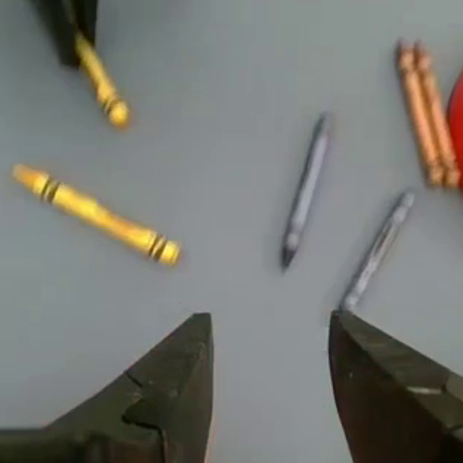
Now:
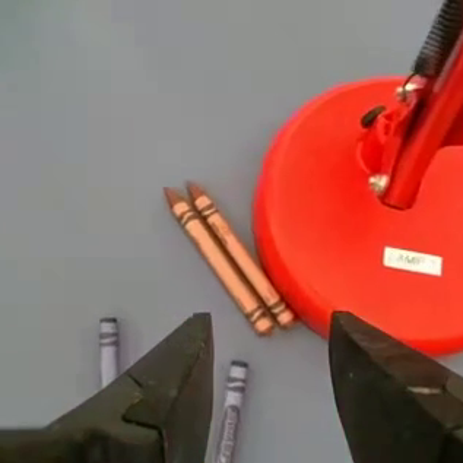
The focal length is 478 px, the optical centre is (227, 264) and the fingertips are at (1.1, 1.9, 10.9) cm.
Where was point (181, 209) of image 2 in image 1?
[406, 60]
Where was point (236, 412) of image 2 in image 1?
[396, 227]
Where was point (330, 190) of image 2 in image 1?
out of view
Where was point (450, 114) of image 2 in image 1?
out of view
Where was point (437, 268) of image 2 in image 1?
out of view
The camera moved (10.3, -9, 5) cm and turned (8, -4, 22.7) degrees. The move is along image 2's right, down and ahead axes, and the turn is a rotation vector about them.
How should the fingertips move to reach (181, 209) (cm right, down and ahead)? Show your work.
Match in image 1: (406, 60)
Lens distortion: small
Corrected for the turn = (406, 60) rotated by (-8, 4, -22.7) degrees = (355, 73)
Disparity in x = 355 - 181 = 174 px
Pixels from centre = 355 - 227 = 128 px
Depth = (focal length · move right - pixels from centre · move ahead) / disparity = (478 · 10.3 - 128 · 5) / 174 = (4923.4 - 640) / 174 = 4283.4 / 174 = 24.6 cm
Right of the camera = (x - centre x) · depth / focal length = (181 - 227) · 24.6 / 478 = -2.4 cm
Down from the camera = (y - centre y) · depth / focal length = (209 - 264) · 24.6 / 478 = -2.8 cm
From the fingertips = (right, down, depth) - fingertips = (-2.4, -2.8, 24.6) - (1.1, 1.9, 10.9) = (-3.5, -4.7, 13.7) cm
Would the fingertips close on that exact spot? no
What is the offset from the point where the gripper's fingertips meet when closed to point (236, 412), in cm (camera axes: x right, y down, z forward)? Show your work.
Match in image 1: (396, 227)
Lens distortion: small
Corrected for the turn = (396, 227) rotated by (-8, 4, -22.7) degrees = (417, 222)
Disparity in y = 222 - 412 = -190 px
Pixels from centre = 222 - 264 = -42 px
Depth = (focal length · move down - pixels from centre · move ahead) / disparity = (478 · (-9) - (-42) · 5) / (-190) = (-4302 - (-210)) / (-190) = -4092 / (-190) = 21.5 cm
Right of the camera = (x - centre x) · depth / focal length = (236 - 227) · 21.5 / 478 = 0.4 cm
Down from the camera = (y - centre y) · depth / focal length = (412 - 264) · 21.5 / 478 = 6.7 cm
From the fingertips = (right, down, depth) - fingertips = (0.4, 6.7, 21.5) - (1.1, 1.9, 10.9) = (-0.7, 4.8, 10.6) cm
Would the fingertips close on that exact spot? no
